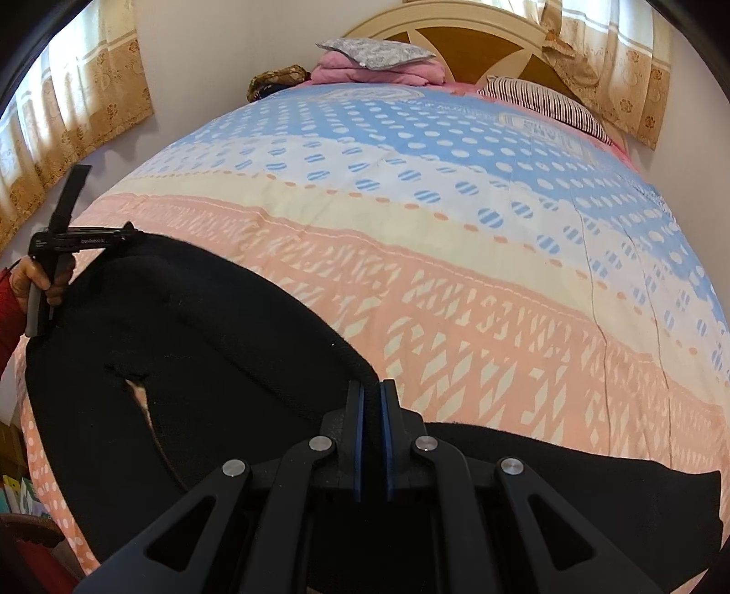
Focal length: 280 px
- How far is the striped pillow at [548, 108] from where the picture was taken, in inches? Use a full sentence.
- The striped pillow at [548, 108] has a depth from the camera of 29.6 inches.
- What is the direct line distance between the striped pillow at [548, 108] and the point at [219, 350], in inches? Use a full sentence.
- The distance from the striped pillow at [548, 108] to the point at [219, 350] is 53.5 inches.
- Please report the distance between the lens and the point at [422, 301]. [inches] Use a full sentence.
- The camera is separated from the point at [422, 301] by 7.9 inches.
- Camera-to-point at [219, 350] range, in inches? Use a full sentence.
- From the lens, the point at [219, 350] is about 6.8 inches away.
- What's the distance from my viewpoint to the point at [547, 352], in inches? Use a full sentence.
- The photo places the point at [547, 352] at a depth of 6.8 inches.
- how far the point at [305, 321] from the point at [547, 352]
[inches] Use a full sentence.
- A straight line from the point at [305, 321] to the point at [547, 352] would be 6.8 inches long.
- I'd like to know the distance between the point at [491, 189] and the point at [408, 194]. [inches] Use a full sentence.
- The point at [491, 189] and the point at [408, 194] are 4.6 inches apart.
